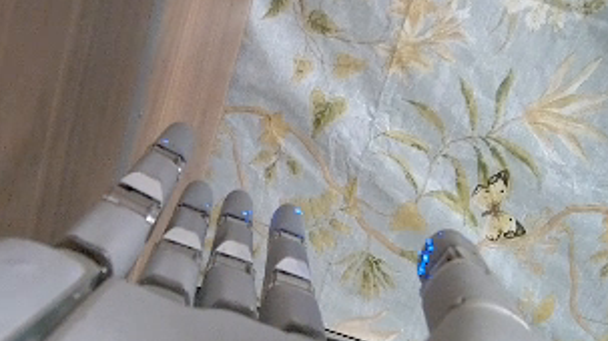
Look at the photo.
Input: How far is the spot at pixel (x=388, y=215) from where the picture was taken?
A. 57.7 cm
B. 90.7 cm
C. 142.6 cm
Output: A. 57.7 cm
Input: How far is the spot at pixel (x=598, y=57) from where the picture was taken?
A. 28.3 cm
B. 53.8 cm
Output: B. 53.8 cm
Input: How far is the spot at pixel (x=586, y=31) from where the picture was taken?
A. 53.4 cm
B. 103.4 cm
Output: A. 53.4 cm
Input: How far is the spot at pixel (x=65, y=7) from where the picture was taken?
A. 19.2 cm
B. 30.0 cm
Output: A. 19.2 cm
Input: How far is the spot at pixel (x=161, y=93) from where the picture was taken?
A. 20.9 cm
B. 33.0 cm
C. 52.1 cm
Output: B. 33.0 cm
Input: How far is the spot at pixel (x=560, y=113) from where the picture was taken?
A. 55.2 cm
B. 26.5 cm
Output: A. 55.2 cm
